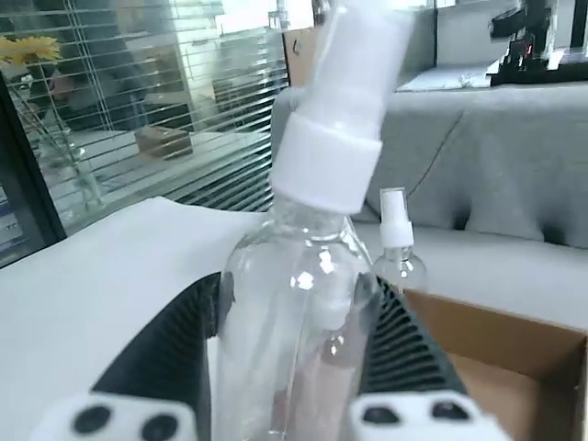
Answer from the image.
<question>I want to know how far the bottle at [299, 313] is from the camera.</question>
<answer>0.106 m</answer>
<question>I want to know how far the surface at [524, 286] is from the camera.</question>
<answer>0.404 m</answer>
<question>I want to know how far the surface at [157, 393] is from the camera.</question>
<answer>0.079 m</answer>
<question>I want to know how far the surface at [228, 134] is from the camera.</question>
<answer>0.993 m</answer>
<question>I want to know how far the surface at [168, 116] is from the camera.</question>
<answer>0.868 m</answer>
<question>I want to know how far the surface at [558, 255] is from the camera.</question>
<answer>0.437 m</answer>
